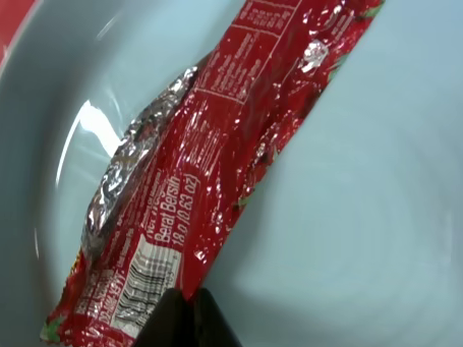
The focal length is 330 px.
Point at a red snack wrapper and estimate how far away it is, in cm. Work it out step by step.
Pixel: (290, 39)
Endpoints: (162, 136), (250, 194)
Apparent span = √((250 − 162)² + (194 − 136)²) = 105 px
True span ≈ 3.0 cm
Depth = focal length × true span / apparent span = 330 × 3.0 / 105 = 9.4 cm
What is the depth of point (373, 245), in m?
0.089
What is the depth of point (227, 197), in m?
0.092
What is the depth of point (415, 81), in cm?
8.5
